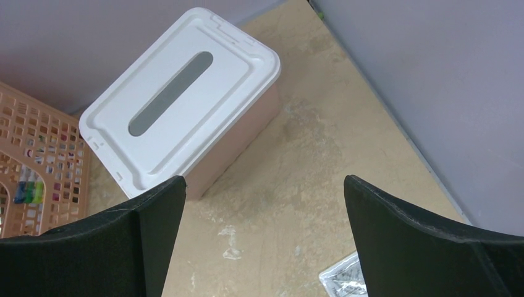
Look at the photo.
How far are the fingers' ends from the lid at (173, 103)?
Close to 11.5 in.
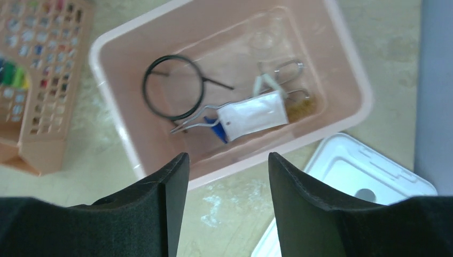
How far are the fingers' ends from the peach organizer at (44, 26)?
Close to 14.9 in.
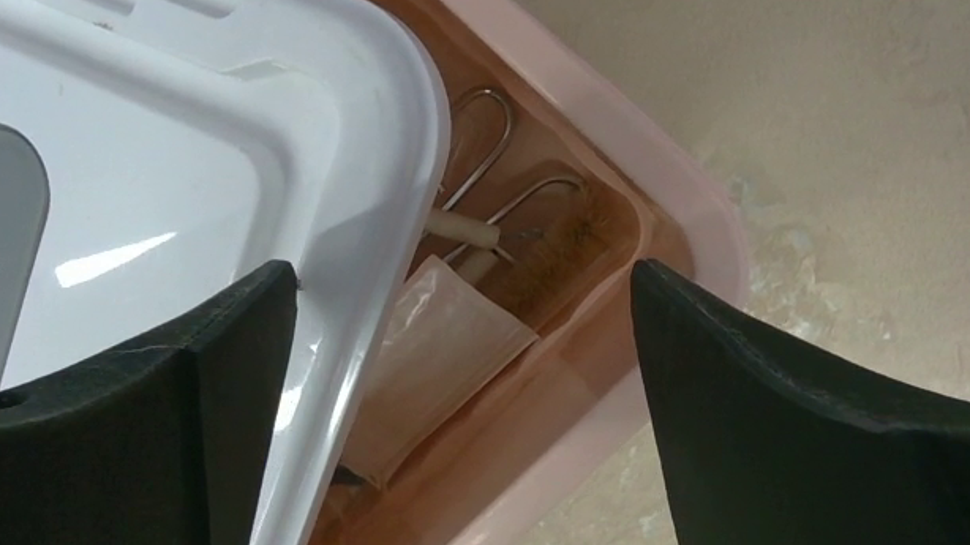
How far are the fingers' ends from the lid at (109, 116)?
Close to 3.8 in.
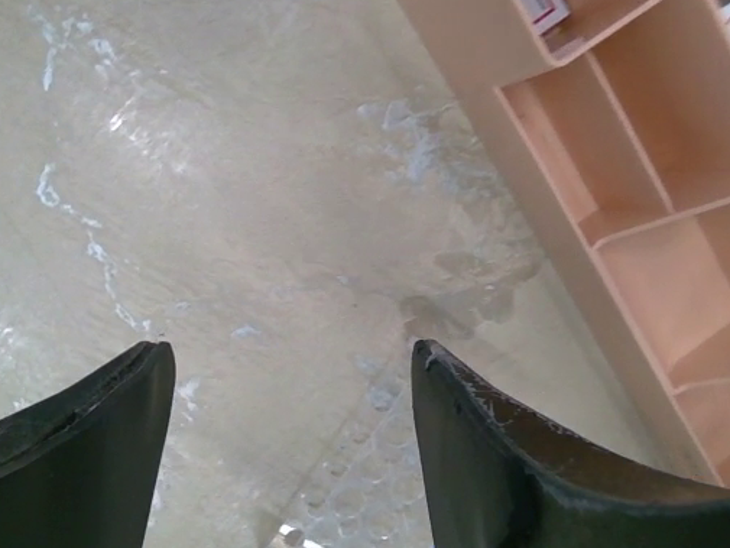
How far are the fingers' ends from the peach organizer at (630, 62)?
Close to 8.2 in.
